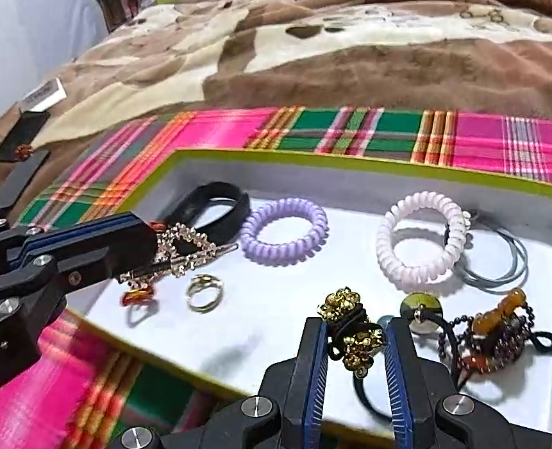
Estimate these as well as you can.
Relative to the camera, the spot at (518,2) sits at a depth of 29.3 inches.
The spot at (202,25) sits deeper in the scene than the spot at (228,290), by 29.2 inches.
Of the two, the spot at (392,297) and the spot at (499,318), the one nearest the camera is the spot at (499,318).
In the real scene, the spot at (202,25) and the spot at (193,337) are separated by 38.6 inches, point to point.
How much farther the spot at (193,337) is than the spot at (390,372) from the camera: 4.6 inches.
